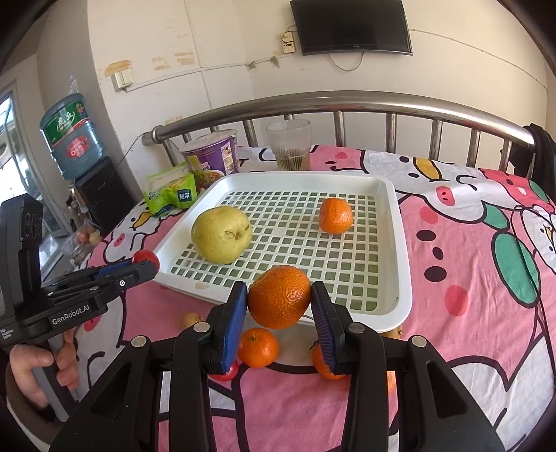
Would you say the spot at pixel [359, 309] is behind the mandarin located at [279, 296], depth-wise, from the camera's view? Yes.
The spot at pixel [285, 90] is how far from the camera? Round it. 55 in.
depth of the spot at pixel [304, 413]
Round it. 5 in.
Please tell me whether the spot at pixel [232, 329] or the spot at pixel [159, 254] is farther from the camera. The spot at pixel [159, 254].
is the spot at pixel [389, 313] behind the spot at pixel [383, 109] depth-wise No.
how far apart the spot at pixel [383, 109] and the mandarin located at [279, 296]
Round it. 21 in.
